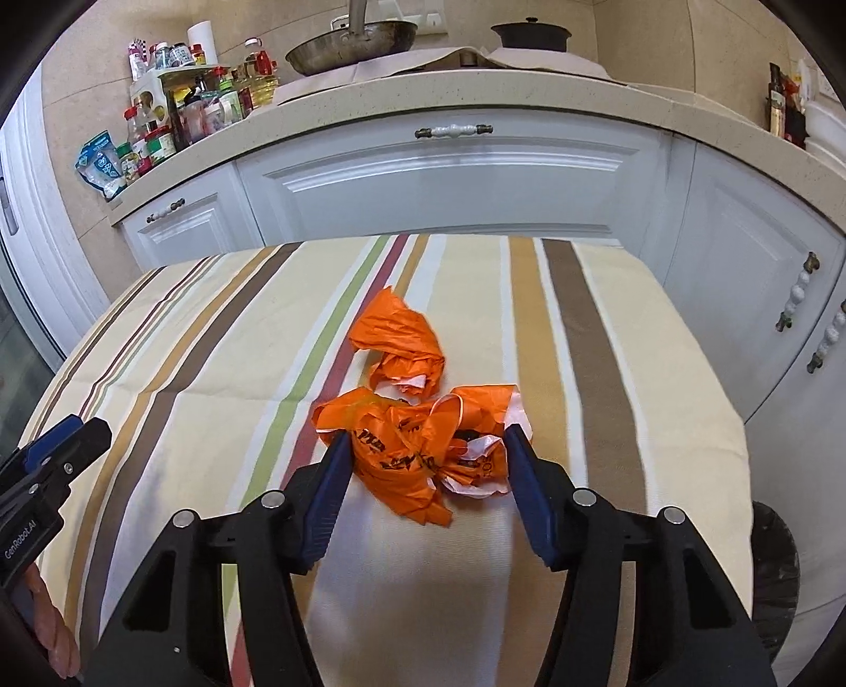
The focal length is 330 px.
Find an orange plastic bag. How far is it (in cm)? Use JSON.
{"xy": [389, 327], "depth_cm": 15.0}
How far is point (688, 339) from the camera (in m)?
0.17
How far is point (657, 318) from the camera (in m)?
0.19
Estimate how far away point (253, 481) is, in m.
0.14
